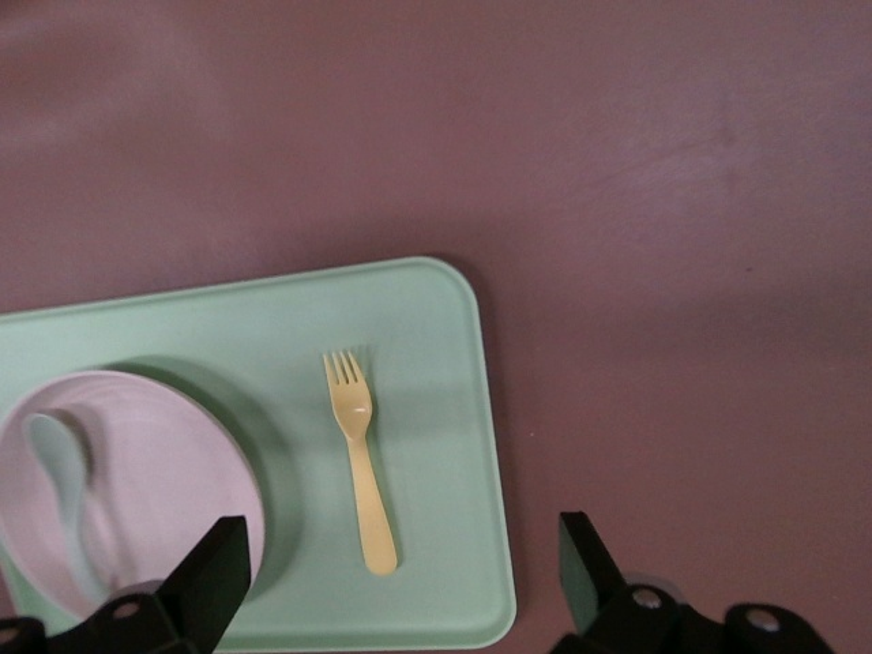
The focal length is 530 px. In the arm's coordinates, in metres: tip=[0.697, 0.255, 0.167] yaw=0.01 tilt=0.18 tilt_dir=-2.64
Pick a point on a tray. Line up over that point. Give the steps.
Tray: pixel (438, 339)
Spot straight below the gripper: (461, 373)
Error right in the picture ≈ -0.014 m
Error up in the picture ≈ 0.021 m
Picture right, in the arm's axes = (cos(yaw), sin(yaw)) = (cos(0.01), sin(0.01)) = (1.000, 0.010)
Picture up, in the arm's axes = (-sin(yaw), cos(yaw)) = (-0.010, 1.000)
Move = error right × picture right + error up × picture up = -0.014 × (1.000, 0.010) + 0.021 × (-0.010, 1.000) = (-0.014, 0.021) m
Goal = tip + move = (0.697, 0.255) + (-0.014, 0.021) = (0.683, 0.276) m
Length of the move = √((-0.014)² + 0.021²) = 0.025 m
Lined up before the move (within 0.02 m)? 0.025 ≥ 0.02, so no
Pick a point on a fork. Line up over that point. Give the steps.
Fork: pixel (361, 462)
Spot straight below the gripper: (461, 373)
Error right in the picture ≈ -0.064 m
Error up in the picture ≈ -0.060 m
Picture right, in the arm's axes = (cos(yaw), sin(yaw)) = (cos(0.01), sin(0.01)) = (1.000, 0.010)
Picture up, in the arm's axes = (-sin(yaw), cos(yaw)) = (-0.010, 1.000)
Move = error right × picture right + error up × picture up = -0.064 × (1.000, 0.010) + (-0.060) × (-0.010, 1.000) = (-0.063, -0.061) m
Goal = tip + move = (0.697, 0.255) + (-0.063, -0.061) = (0.634, 0.194) m
Length of the move = √((-0.063)² + (-0.061)²) = 0.088 m
Lined up before the move (within 0.02 m)? 0.088 ≥ 0.02, so no
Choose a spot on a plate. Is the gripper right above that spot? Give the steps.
Plate: pixel (162, 477)
Spot straight below the gripper: (461, 373)
Error right in the picture ≈ -0.210 m
Error up in the picture ≈ -0.082 m
Picture right, in the arm's axes = (cos(yaw), sin(yaw)) = (cos(0.01), sin(0.01)) = (1.000, 0.010)
Picture up, in the arm's axes = (-sin(yaw), cos(yaw)) = (-0.010, 1.000)
Move = error right × picture right + error up × picture up = -0.210 × (1.000, 0.010) + (-0.082) × (-0.010, 1.000) = (-0.209, -0.084) m
Goal = tip + move = (0.697, 0.255) + (-0.209, -0.084) = (0.488, 0.171) m
Length of the move = √((-0.209)² + (-0.084)²) = 0.225 m
Lined up (within 0.02 m)? 0.225 ≥ 0.02, so no
